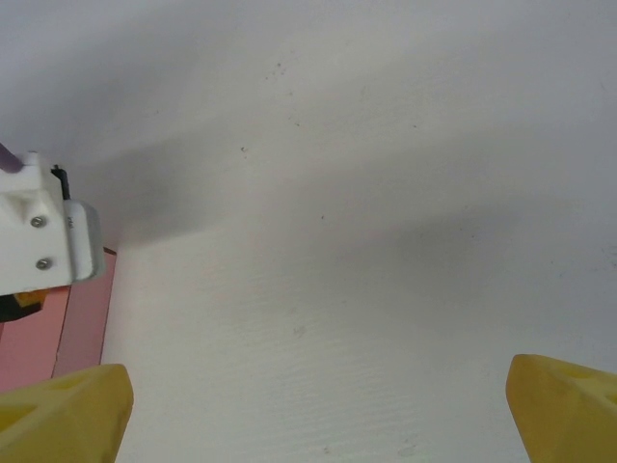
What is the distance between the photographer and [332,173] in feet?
0.81

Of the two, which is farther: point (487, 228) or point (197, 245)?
point (197, 245)

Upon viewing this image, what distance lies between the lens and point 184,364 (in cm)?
23.7

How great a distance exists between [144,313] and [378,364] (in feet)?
0.53

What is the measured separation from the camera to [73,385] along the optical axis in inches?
3.13

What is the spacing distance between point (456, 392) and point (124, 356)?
208 millimetres

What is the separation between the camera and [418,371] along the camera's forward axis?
0.20m

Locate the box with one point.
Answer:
(58,333)

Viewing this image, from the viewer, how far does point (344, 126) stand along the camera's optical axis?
25.5 centimetres

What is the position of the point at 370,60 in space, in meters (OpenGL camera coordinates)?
(0.042, 0.120, -0.265)

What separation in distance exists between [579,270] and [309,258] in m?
0.14

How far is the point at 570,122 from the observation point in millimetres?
212

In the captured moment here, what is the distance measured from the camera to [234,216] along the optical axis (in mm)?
259

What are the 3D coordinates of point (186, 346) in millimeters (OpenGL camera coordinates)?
(-79, -74, -241)

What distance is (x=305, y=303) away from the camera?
0.742 feet

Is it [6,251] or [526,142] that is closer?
[6,251]

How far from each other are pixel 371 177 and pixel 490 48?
114mm
